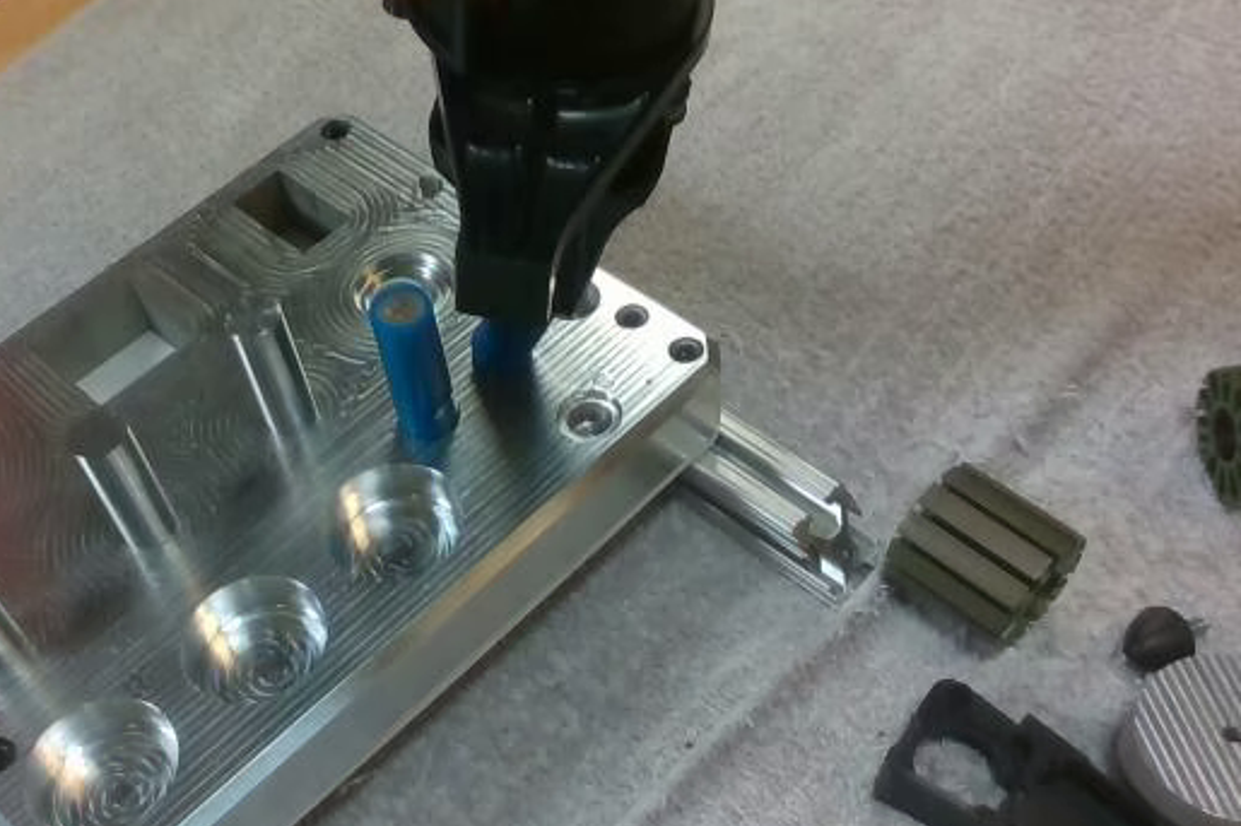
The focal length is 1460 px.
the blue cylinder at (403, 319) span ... 4.7cm
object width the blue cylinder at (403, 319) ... 1.6cm
